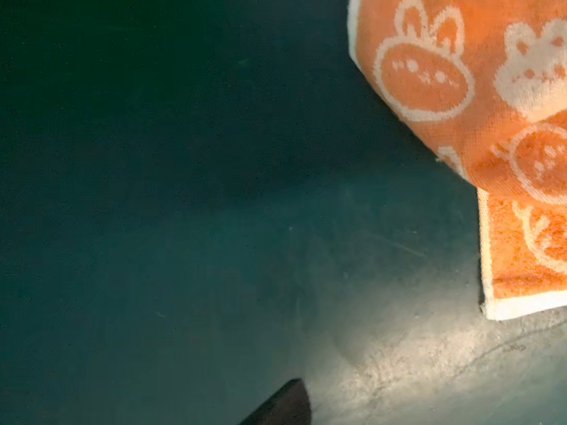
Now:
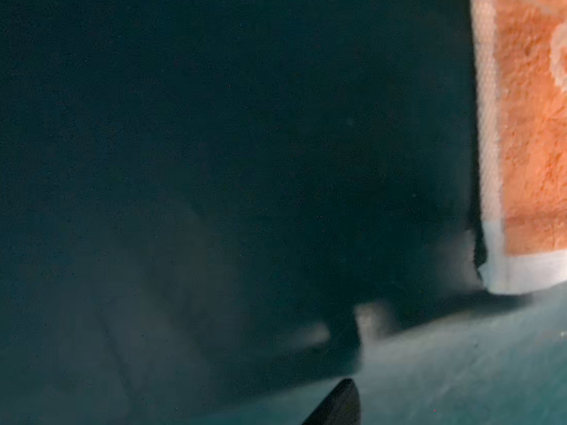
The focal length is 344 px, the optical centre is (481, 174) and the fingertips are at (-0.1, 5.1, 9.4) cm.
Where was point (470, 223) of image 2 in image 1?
[476, 281]
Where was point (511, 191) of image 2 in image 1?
[496, 265]
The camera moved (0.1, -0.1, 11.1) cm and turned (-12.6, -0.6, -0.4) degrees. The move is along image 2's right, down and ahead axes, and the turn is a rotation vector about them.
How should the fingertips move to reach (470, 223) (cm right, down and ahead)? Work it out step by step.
Same point in image 1: (476, 281)
Lens distortion: small, but non-square pixels can throw off triangulation
Depth ≈ 10.2 cm
Right of the camera ≈ -0.3 cm
Down from the camera ≈ 1.3 cm
From the fingertips = (right, down, depth) - fingertips = (-0.3, 1.3, 10.2) - (-0.1, 5.1, 9.4) = (-0.2, -3.8, 0.8) cm
Would closing now pinch that exact spot? no
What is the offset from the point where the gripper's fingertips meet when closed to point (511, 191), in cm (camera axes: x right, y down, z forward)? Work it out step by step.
Same point in image 1: (496, 265)
Lens distortion: small, but non-square pixels can throw off triangulation
Depth ≈ 9.9 cm
Right of the camera = (x - centre x) · depth / focal length = (511 - 481) · 9.9 / 344 = 0.9 cm
Down from the camera = (y - centre y) · depth / focal length = (191 - 174) · 9.9 / 344 = 0.5 cm
From the fingertips = (right, down, depth) - fingertips = (0.9, 0.5, 9.9) - (-0.1, 5.1, 9.4) = (1.0, -4.6, 0.5) cm
Would closing now pinch that exact spot? no
